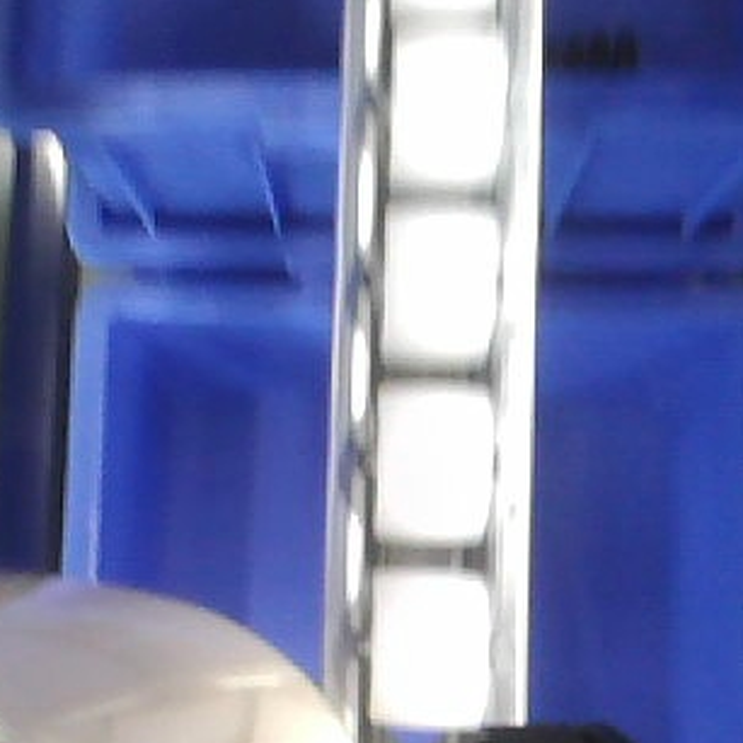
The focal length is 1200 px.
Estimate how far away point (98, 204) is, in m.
0.612
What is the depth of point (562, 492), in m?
0.717
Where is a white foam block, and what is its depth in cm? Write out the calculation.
Pixel: (434, 424)
Opposite edges: (433, 543), (437, 384)
Size in pixels = sqrt((437 - 433)**2 + (543 - 384)**2) = 159 px
Actual size ~ 3.1 cm
Distance = focal length * actual size / size in pixels = 1200 * 3.1 / 159 = 23.4 cm
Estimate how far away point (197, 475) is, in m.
0.748
